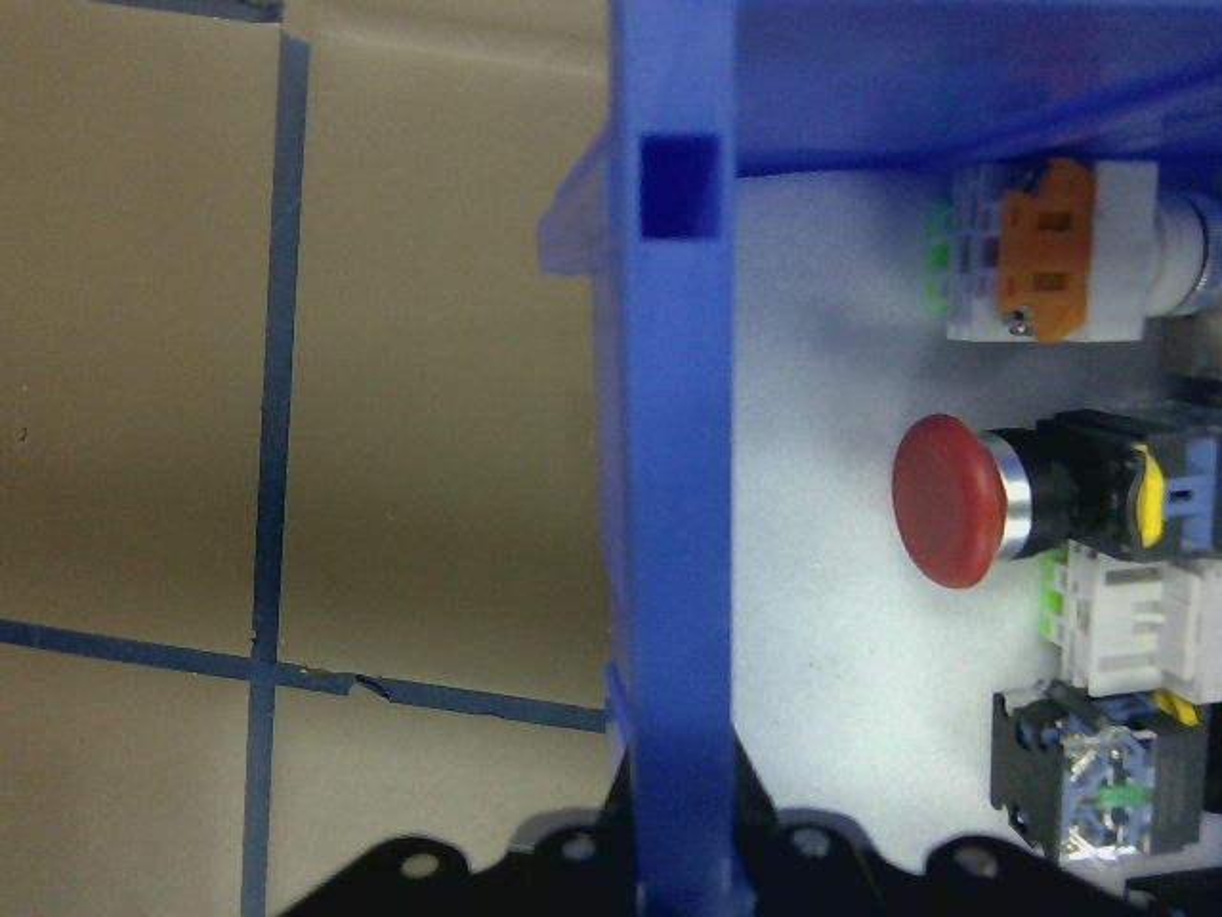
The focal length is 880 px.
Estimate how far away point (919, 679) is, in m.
0.28
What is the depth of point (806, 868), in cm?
10.6
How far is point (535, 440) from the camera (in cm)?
31.1
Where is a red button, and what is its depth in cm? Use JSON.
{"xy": [948, 495], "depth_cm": 23.9}
